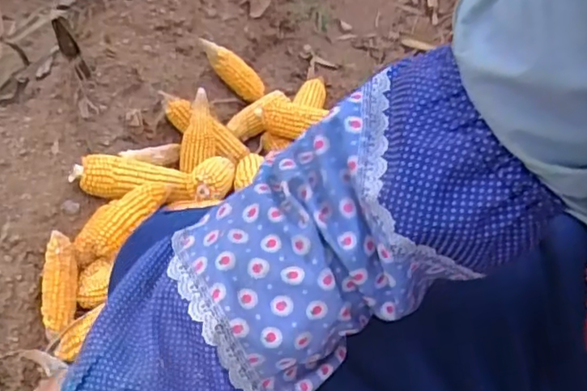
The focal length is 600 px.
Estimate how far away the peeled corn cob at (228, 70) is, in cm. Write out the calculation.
Opposite edges: (199, 38), (259, 98)
Actual size ~ 14.8 cm
Size in pixels = sqrt((259 - 199)**2 + (98 - 38)**2) = 85 px
Depth = focal length * actual size / size in pixels = 600 * 14.8 / 85 = 104.5 cm
